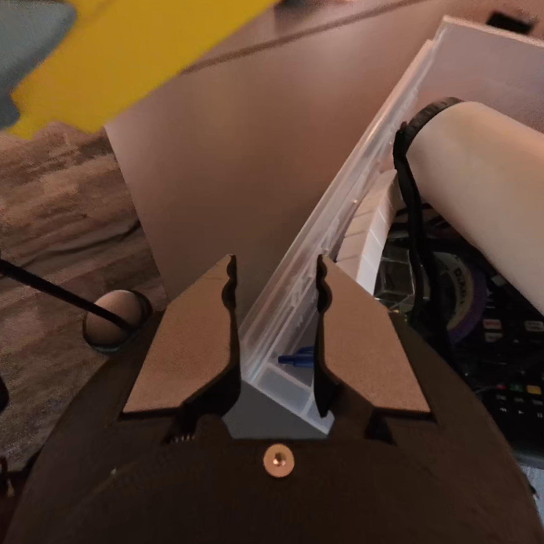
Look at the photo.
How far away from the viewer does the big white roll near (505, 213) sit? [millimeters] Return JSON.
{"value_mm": 129}
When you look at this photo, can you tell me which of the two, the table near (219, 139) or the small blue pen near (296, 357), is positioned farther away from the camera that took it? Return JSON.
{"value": "table"}
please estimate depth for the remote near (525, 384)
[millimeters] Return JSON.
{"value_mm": 145}
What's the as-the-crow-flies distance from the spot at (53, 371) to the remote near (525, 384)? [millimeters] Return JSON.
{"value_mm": 1245}
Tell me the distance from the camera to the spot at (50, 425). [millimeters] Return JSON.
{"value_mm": 861}
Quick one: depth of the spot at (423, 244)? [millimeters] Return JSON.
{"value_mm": 173}
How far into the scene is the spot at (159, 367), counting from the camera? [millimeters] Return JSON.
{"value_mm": 72}
